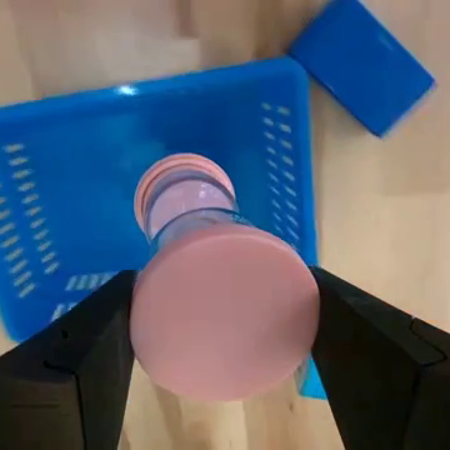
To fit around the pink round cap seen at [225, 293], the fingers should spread 41 millimetres.
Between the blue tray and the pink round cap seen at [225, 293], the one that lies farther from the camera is the blue tray.
